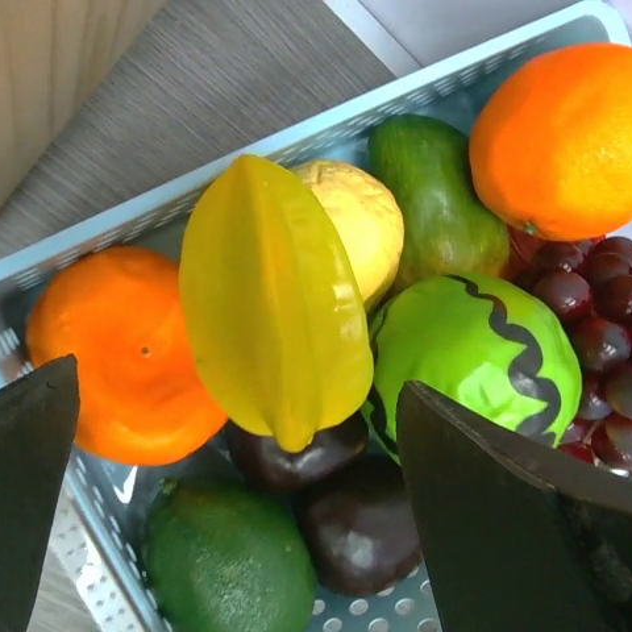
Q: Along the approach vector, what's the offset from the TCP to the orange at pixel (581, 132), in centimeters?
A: roughly 10 cm
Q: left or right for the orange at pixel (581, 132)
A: right
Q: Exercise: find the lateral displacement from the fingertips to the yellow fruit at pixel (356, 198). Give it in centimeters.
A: 5 cm to the right
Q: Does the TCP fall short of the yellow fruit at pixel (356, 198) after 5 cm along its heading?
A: yes
